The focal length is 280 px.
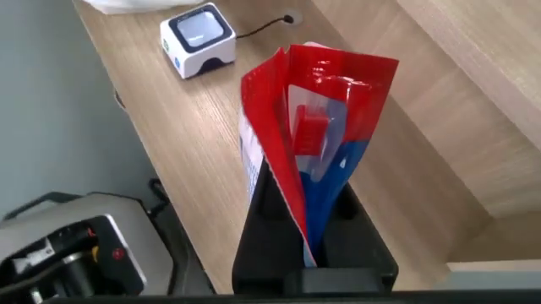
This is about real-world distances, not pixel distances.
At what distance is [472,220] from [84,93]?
1447 millimetres

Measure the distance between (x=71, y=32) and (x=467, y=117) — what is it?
5.426 ft

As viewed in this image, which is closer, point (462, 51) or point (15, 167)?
point (462, 51)

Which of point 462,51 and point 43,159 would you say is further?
point 43,159

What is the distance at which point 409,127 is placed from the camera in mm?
554

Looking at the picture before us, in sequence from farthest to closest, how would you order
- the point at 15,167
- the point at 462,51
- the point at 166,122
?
the point at 15,167 → the point at 166,122 → the point at 462,51

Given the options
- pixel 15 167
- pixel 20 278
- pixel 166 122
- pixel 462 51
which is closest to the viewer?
pixel 462 51

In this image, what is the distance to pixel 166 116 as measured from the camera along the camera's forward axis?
1.525ft

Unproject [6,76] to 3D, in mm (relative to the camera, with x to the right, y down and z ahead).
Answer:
(-1139, -314, 1176)

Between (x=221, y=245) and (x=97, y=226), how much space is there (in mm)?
623

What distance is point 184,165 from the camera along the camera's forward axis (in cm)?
43.7

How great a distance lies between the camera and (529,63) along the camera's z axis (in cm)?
27.0

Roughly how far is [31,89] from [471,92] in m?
1.551

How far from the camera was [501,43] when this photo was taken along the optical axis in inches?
10.79

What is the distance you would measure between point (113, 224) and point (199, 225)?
566mm

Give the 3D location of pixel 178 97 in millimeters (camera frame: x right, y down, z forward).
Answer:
(-161, -92, 485)

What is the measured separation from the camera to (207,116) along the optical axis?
48.0 centimetres

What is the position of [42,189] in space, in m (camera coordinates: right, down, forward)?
(-0.862, 0.154, 1.030)

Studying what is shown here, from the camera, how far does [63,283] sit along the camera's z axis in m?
0.762

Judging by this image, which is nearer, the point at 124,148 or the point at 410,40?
the point at 410,40

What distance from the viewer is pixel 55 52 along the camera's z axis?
50.00 inches

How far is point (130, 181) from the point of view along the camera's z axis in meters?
1.099

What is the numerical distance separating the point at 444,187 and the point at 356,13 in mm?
384
